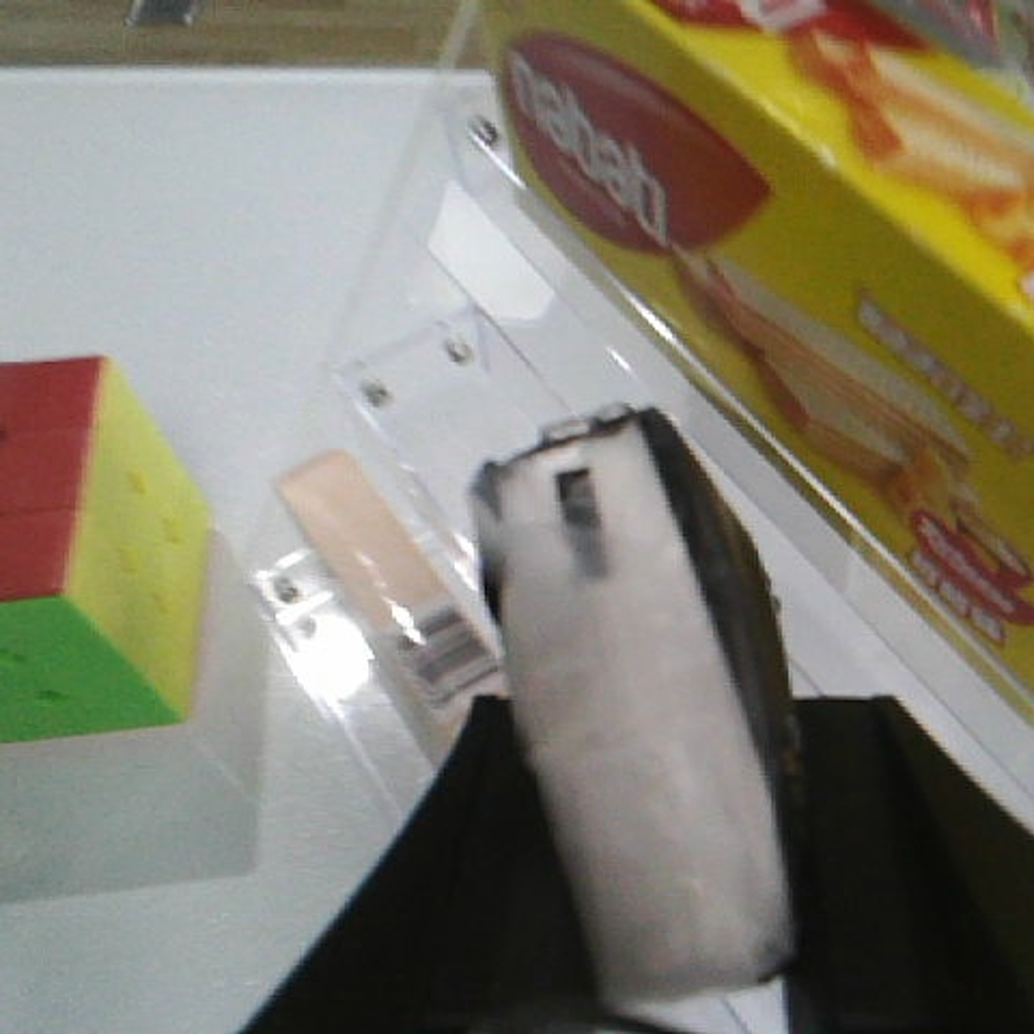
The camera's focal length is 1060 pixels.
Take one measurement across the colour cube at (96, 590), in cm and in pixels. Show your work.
True size ≈ 12.3 cm
Opposite edges: (96, 358), (96, 731)
Apparent size = 731 − 358 = 373 px
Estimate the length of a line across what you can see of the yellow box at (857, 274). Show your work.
True size ≈ 8.6 cm
Opposite edges: (743, 402), (1015, 99)
Apparent size = √((1015 − 743)² + (402 − 99)²) = 407 px
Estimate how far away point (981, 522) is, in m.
0.19
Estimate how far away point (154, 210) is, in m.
0.51
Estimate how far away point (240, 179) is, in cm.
52.2
